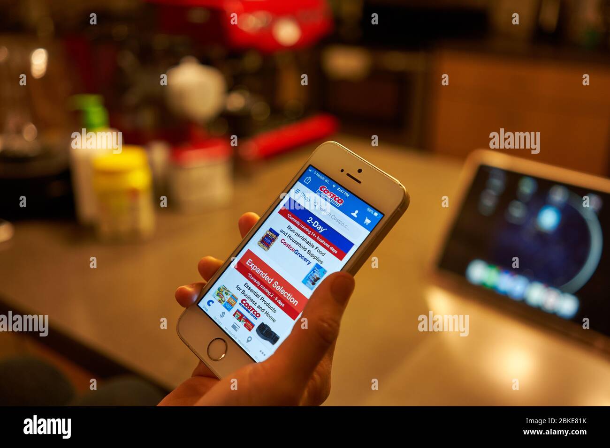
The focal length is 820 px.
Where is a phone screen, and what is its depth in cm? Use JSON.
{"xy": [288, 262], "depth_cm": 38.1}
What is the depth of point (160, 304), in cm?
47.2
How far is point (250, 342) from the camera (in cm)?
37.5
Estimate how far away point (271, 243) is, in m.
0.389
